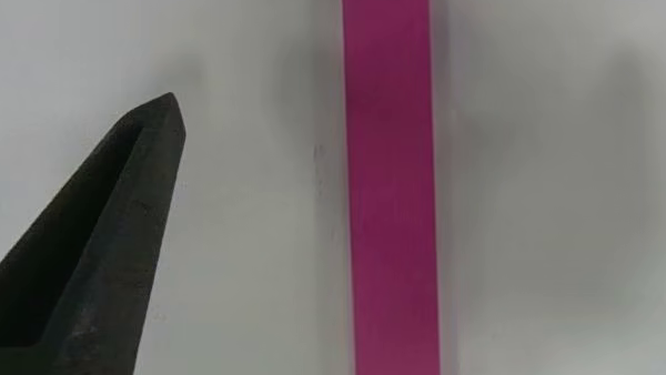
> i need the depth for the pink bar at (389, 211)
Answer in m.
approx. 0.149 m
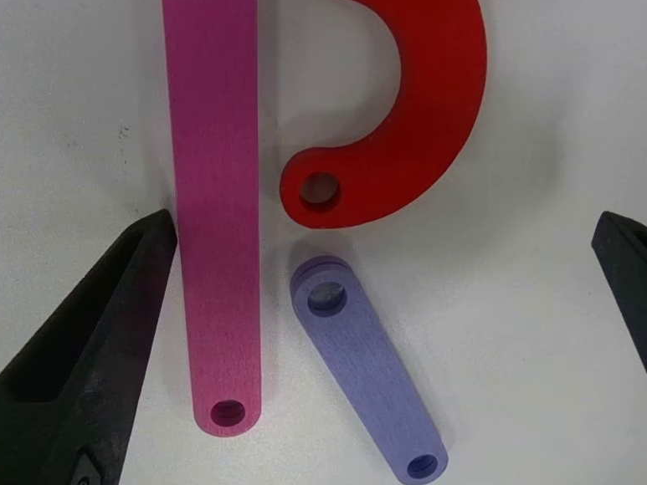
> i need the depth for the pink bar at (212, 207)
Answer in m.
approx. 0.121 m
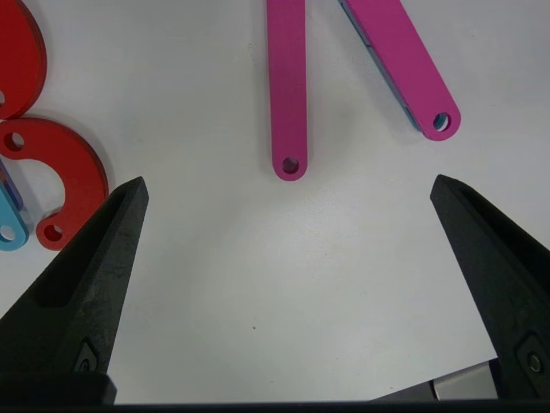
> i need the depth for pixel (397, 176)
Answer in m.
approx. 0.206 m
